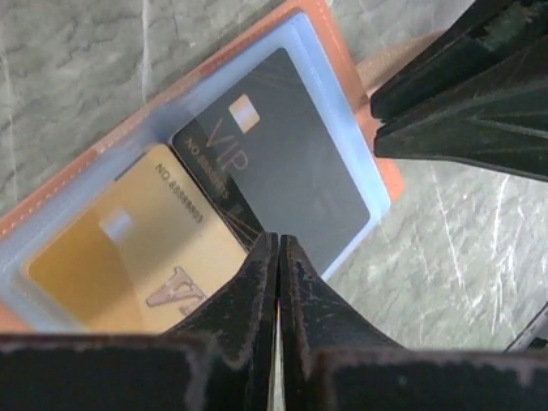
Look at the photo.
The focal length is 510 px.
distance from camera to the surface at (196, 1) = 167mm
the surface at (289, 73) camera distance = 181mm
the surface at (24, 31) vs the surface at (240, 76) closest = the surface at (24, 31)
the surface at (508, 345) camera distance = 346mm
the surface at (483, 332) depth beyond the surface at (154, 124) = 161mm
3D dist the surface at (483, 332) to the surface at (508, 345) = 38mm
